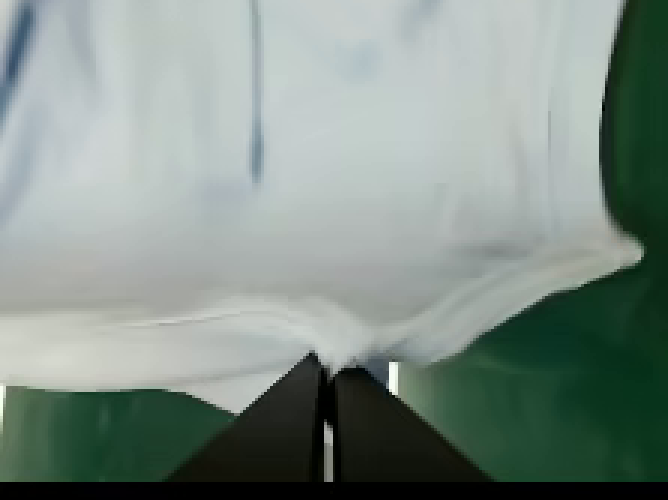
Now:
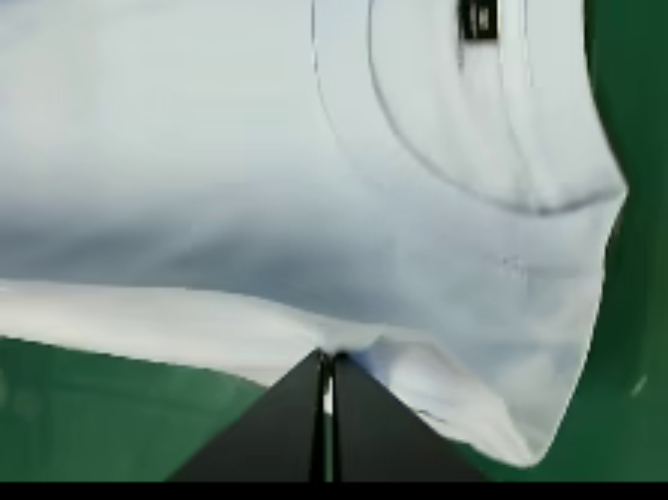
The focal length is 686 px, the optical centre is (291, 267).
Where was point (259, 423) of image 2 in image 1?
on the gripper
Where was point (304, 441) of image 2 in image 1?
on the gripper
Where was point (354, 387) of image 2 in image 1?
on the gripper
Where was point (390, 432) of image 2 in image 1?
on the gripper
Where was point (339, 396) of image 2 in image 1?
on the gripper
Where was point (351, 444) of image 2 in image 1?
on the gripper
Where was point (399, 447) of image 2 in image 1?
on the gripper
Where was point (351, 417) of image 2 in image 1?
on the gripper
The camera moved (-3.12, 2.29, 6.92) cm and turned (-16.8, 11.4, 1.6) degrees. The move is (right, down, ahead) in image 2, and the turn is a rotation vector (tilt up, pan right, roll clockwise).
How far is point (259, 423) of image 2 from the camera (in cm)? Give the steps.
In image 1: it moves with the camera, so can't triangulate
Estimated depth ≈ 12.4 cm
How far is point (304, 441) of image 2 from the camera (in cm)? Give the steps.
In image 1: it moves with the camera, so can't triangulate
Estimated depth ≈ 11.6 cm
